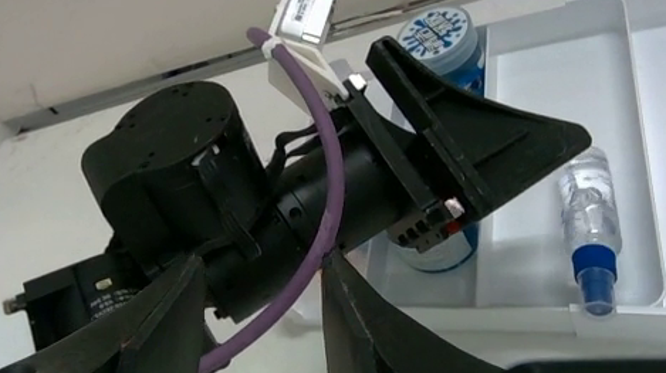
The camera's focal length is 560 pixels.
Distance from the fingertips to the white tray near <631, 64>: 0.409 metres.
